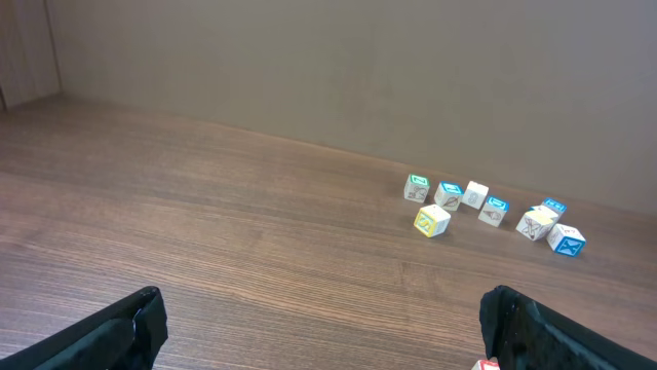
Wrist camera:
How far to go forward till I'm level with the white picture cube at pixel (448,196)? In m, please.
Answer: 0.369m forward.
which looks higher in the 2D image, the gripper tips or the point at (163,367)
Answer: In the 2D image, the gripper tips appear higher than the point at (163,367).
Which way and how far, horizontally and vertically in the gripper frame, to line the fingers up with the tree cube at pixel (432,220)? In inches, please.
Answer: In the tool frame, pointing the fingers straight at the tree cube at pixel (432,220) calls for a shift of 5.2in to the right and 6.1in down.
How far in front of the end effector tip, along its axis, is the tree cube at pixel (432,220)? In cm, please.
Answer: 29.3cm.
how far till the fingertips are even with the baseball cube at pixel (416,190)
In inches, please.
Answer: Still 14.8in.
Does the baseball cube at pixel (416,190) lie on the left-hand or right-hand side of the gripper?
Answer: Right, judging by the image.
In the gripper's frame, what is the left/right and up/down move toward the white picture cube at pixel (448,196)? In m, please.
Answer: You'd move 0.175m to the right and 0.161m down.
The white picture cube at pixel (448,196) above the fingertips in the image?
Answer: Yes.
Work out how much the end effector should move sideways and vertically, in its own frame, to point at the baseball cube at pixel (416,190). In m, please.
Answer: The gripper should go 0.129m to the right and 0.155m down.
